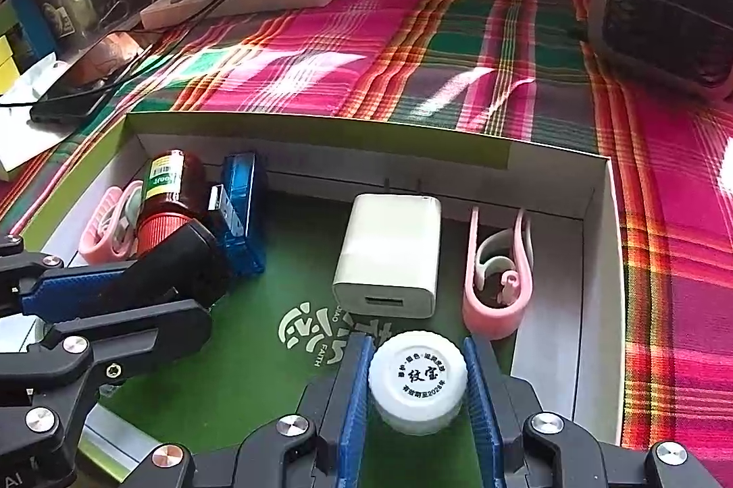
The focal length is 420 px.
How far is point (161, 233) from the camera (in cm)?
13.2
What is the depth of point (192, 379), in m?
0.13
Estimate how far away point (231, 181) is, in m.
0.16
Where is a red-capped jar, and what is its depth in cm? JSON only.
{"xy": [169, 194], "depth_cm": 14.2}
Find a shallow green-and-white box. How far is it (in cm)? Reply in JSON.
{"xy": [321, 125], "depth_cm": 16.0}
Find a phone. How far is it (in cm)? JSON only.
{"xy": [72, 93], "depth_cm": 24.9}
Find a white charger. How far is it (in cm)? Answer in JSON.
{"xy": [388, 254], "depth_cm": 13.2}
